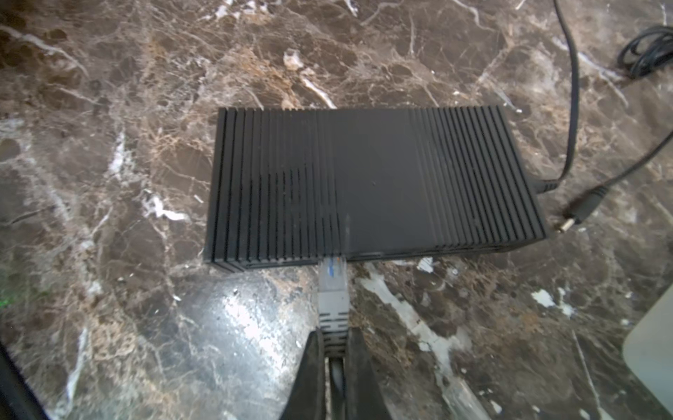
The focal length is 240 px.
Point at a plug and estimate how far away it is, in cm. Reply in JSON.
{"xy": [585, 204], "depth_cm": 13.0}
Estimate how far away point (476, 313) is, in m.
0.126
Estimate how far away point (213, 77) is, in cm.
16.2
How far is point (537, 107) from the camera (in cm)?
14.9
